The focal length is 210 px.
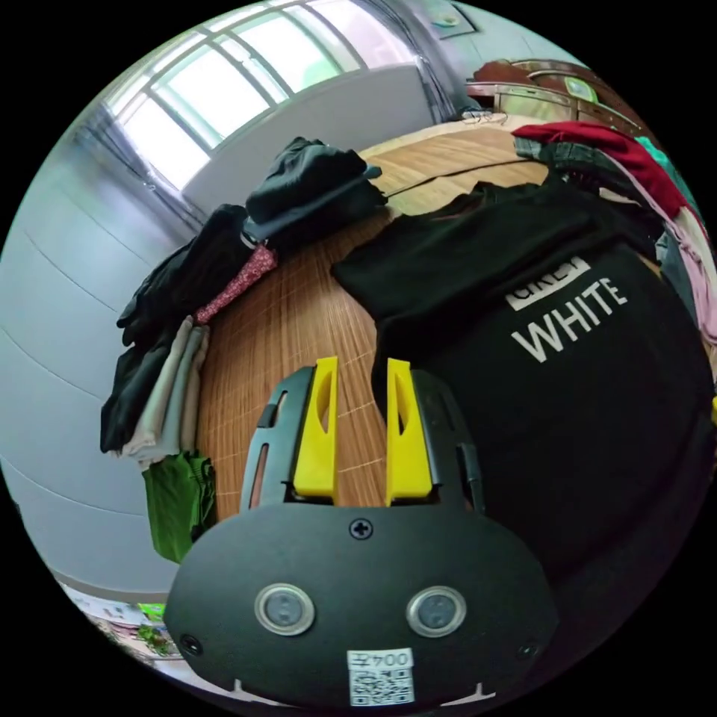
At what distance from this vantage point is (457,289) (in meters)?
0.275

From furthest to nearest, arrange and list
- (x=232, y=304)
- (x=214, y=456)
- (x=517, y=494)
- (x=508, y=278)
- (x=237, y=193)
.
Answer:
(x=237, y=193) → (x=232, y=304) → (x=214, y=456) → (x=508, y=278) → (x=517, y=494)

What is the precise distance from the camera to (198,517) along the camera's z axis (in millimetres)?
295

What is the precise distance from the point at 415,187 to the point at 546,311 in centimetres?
57.2

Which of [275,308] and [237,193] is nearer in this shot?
[275,308]

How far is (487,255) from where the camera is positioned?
0.287 m

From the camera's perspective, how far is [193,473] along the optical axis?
360mm

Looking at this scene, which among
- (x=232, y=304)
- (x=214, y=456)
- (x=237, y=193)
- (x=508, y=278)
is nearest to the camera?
(x=508, y=278)

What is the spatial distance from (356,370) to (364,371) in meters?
0.015

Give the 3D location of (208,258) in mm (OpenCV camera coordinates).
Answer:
(-452, -315, 472)

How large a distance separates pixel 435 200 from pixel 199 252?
680 mm

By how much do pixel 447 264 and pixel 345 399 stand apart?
28.3 cm

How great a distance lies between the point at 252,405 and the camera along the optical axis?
1.332ft

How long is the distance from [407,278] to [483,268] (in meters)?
0.130

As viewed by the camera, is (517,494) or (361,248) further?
(361,248)

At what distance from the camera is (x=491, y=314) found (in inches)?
10.46

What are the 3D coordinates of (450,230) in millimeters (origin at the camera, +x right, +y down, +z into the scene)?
(169, -259, 332)

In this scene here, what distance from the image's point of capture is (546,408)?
19.0cm

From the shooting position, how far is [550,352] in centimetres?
20.9

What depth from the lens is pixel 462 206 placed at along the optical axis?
0.374m

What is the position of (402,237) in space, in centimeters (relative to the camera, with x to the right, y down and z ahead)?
(8.9, -27.8, 40.2)

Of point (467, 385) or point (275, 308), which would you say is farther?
point (275, 308)

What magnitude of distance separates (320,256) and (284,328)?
0.777ft
